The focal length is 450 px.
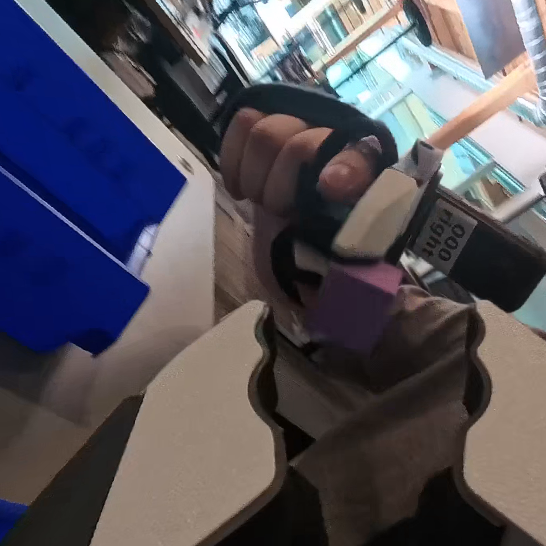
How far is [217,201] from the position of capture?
326.1cm

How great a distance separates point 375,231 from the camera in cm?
15.6

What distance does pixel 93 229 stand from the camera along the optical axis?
19.65 inches

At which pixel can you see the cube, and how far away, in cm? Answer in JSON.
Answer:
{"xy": [353, 310], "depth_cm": 15.0}

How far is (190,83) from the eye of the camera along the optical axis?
2.195 meters

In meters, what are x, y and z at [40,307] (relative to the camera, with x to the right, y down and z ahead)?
(-0.139, 0.027, 0.325)

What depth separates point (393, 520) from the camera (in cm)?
32.1

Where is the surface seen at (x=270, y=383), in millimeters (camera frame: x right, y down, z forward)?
(1, 27, 104)

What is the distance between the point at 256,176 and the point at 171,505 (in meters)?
0.190

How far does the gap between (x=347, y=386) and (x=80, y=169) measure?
1.090 feet

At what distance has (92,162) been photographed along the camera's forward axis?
1.567 ft

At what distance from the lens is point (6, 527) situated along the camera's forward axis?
0.528 feet

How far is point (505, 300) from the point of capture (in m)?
0.246
